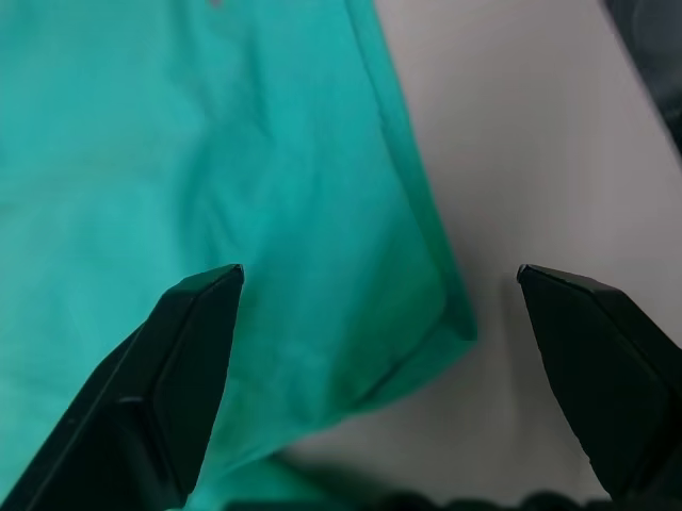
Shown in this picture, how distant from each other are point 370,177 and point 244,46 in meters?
0.067

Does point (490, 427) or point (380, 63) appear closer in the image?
point (490, 427)

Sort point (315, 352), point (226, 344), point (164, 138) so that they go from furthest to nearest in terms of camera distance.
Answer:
1. point (164, 138)
2. point (315, 352)
3. point (226, 344)

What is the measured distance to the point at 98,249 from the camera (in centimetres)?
13.0

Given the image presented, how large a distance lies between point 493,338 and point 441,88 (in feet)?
0.240

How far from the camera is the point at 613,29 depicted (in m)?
0.117

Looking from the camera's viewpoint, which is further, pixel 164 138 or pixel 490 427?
pixel 164 138

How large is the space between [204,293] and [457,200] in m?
0.071

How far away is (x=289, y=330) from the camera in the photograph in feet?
0.378

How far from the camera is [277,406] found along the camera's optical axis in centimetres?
11.0

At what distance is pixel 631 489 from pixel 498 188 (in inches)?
2.87

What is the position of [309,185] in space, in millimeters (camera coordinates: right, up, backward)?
(-8, 22, -125)

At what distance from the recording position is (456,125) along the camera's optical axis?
0.390 feet

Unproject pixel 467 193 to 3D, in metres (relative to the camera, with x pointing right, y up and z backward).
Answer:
(0.035, 0.018, -0.113)

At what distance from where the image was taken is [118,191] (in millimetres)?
135

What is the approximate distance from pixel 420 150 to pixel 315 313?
0.181 feet

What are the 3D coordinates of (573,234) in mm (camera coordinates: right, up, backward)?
(60, 6, -105)

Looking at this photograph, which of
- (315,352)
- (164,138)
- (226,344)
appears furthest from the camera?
(164,138)

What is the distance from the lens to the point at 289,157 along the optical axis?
0.424 ft

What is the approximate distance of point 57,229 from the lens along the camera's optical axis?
0.134 meters

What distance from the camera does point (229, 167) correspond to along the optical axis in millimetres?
132

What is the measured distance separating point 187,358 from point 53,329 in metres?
0.086

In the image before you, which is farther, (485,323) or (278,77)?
(278,77)
